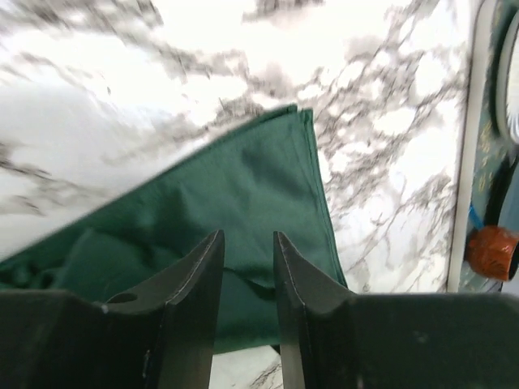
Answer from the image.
Work out how far the gripper fingertips are from the flat napkin near <243, 186>.
about 0.059 m

